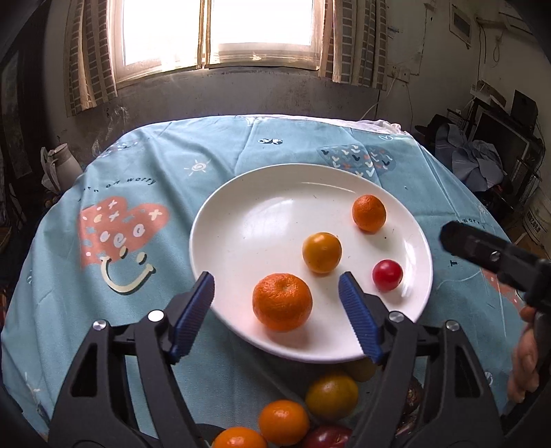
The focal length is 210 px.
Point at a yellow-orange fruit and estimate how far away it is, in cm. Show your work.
Pixel: (322, 252)
Opposite edges: (322, 232), (322, 275)
Span in the image = 275 - 232 = 43 px
Real span ≈ 4.0 cm
Distance = focal length * real span / span in the image = 210 * 4.0 / 43 = 19.5 cm
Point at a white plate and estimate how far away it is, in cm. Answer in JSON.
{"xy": [261, 214], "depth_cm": 25.7}
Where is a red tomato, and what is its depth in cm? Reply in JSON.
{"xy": [387, 274], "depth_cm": 17.3}
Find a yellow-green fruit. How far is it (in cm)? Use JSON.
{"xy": [331, 396], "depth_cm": 9.9}
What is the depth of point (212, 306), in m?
0.141
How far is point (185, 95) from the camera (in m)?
0.835
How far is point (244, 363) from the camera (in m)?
0.139
